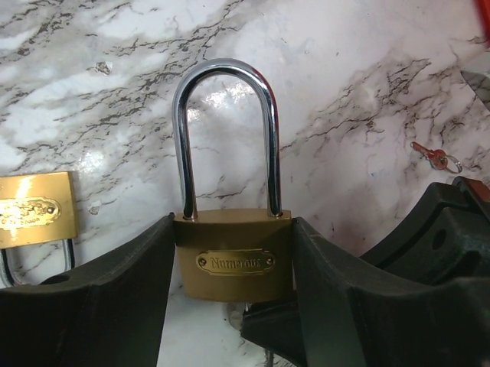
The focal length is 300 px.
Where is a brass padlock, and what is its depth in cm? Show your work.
Location: (233, 251)
Edge pixels: (181, 181), (279, 180)
Apparent size = sqrt((279 - 181)^2 + (181 - 180)^2) = 98 px
Physical size: about 4.6 cm
Distance from the camera = focal length * physical size / apparent size = 300 * 4.6 / 98 = 14.1 cm
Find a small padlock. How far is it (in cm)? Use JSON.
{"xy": [38, 208], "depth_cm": 13.0}
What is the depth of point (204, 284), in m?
0.142
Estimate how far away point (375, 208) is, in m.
0.200
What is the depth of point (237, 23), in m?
0.164
